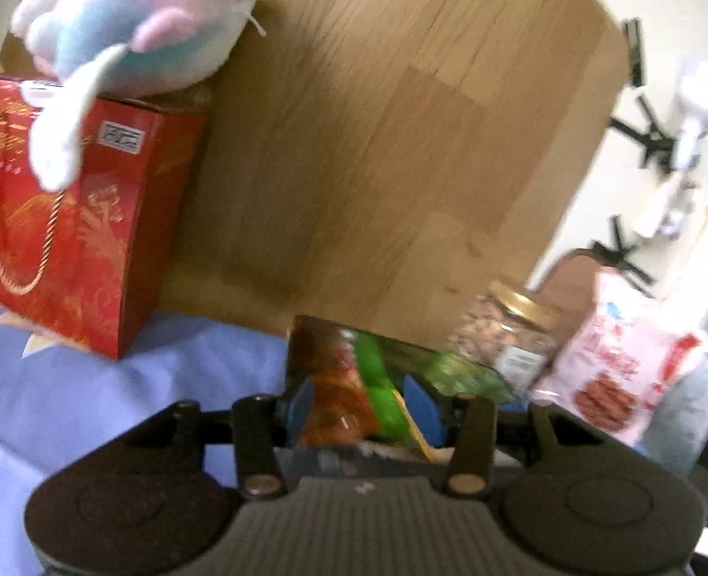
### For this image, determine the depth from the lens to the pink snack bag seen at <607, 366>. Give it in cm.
The depth is 37.5 cm.

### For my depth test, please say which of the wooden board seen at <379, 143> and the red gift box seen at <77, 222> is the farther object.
Farther: the wooden board

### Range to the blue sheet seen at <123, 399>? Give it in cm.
It's 19.7 cm away.

